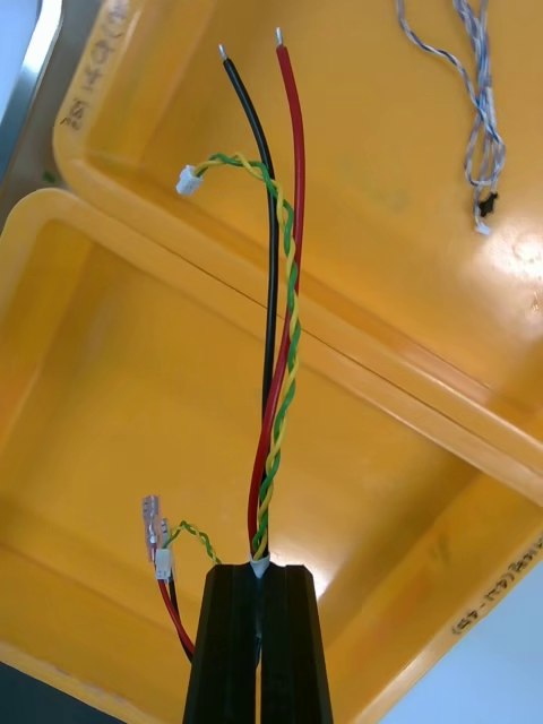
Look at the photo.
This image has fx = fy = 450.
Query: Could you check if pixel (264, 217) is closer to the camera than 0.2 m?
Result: no
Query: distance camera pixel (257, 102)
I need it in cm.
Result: It's roughly 25.5 cm from the lens.
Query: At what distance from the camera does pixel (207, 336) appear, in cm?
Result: Looks like 29.6 cm.
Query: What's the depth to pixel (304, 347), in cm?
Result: Roughly 22.8 cm.
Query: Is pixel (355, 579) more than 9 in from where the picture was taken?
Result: yes
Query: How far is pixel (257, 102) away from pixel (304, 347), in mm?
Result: Approximately 147 mm.
